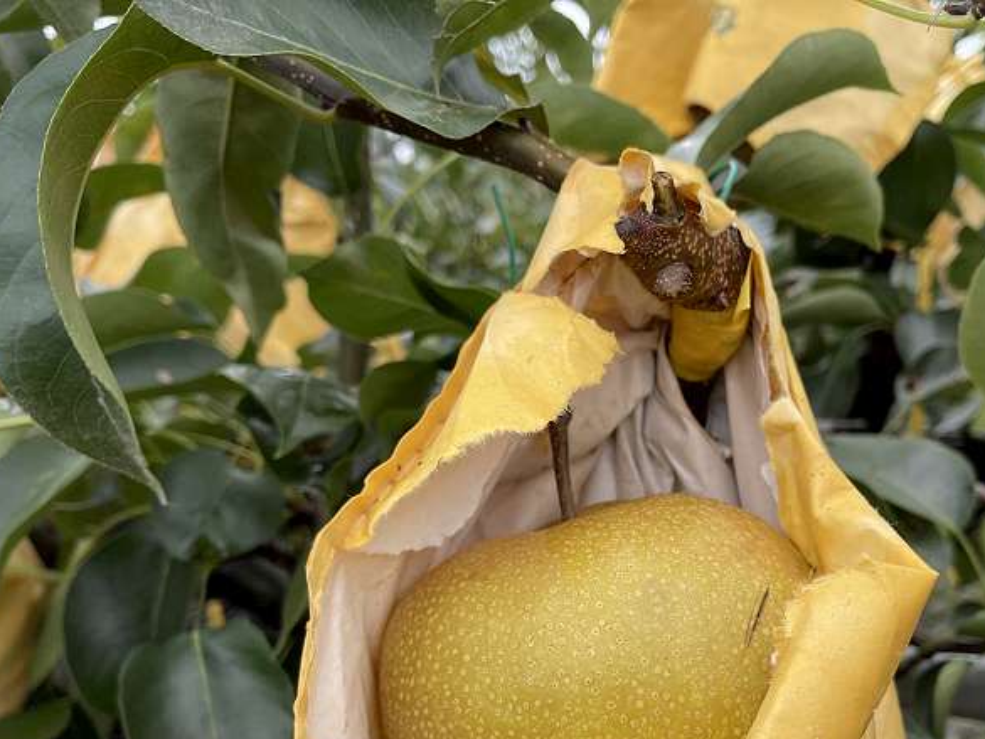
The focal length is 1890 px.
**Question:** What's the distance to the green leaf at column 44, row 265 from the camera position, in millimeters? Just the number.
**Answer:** 415

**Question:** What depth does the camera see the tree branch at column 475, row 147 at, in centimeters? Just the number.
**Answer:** 47.5

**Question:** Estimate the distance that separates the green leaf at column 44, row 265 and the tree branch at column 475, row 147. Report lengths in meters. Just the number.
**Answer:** 0.116

